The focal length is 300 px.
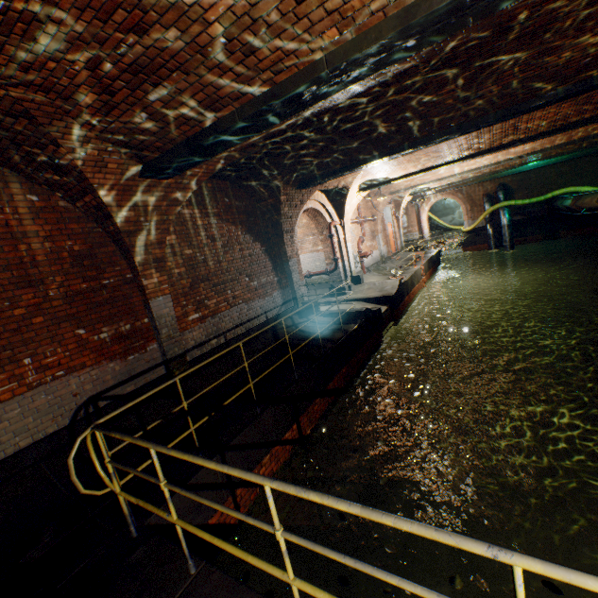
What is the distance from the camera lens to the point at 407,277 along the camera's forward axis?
14.7 metres

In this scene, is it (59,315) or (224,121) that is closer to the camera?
(224,121)

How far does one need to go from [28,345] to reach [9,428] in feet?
3.79

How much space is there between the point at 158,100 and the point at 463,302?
26.3 meters

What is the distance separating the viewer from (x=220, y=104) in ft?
11.9

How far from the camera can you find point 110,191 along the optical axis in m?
4.82

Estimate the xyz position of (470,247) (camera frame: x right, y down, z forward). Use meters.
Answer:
(15.28, -4.55, 26.79)

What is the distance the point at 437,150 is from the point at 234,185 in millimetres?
6946

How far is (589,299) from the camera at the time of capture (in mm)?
19695

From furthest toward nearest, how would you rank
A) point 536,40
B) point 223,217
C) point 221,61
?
point 223,217
point 536,40
point 221,61

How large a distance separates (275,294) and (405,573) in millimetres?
7558

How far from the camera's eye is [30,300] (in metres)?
4.57

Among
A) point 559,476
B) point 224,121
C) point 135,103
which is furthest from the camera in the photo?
point 559,476

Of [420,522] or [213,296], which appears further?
[213,296]

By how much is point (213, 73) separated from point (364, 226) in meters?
14.5

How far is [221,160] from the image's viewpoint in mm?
5961

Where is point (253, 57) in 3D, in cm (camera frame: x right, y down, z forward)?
(-45, -240, 299)

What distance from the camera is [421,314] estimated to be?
16.6 m

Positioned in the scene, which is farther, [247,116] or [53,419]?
[53,419]

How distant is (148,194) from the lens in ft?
17.7

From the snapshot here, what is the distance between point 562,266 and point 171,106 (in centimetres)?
3025

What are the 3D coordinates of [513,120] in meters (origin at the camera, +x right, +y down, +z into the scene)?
(6.15, -5.12, 8.62)

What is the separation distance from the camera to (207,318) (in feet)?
23.9
